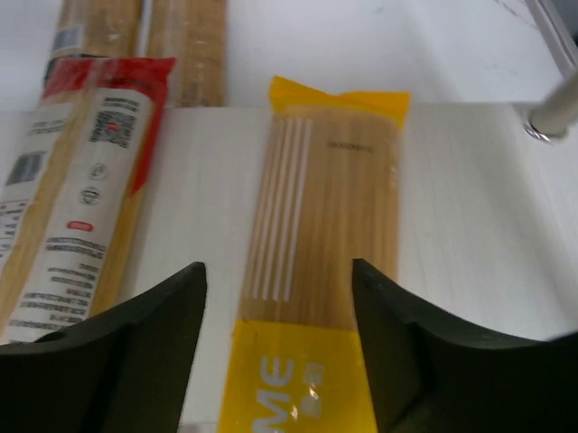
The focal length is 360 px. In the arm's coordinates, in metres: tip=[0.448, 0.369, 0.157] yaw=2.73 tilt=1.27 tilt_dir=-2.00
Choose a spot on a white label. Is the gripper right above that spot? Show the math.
White label: at (57, 297)
Spot straight below the gripper: (277, 282)
Error right in the picture: about -0.107 m
Error up in the picture: about -0.007 m
Picture right, in the arm's axes = (cos(yaw), sin(yaw)) = (cos(2.73), sin(2.73)) = (-0.916, 0.400)
Picture up, in the arm's axes = (-sin(yaw), cos(yaw)) = (-0.400, -0.916)
Move = error right * picture right + error up * picture up = -0.107 * (-0.916, 0.400) + (-0.007) * (-0.400, -0.916) = (0.101, -0.036) m
New position = tip + move = (0.448, 0.369) + (0.101, -0.036) = (0.549, 0.333) m
Length of the move = sqrt(0.101^2 + (-0.036)^2) = 0.107 m
Lined up (within 0.02 m)? 0.107 >= 0.02, so no
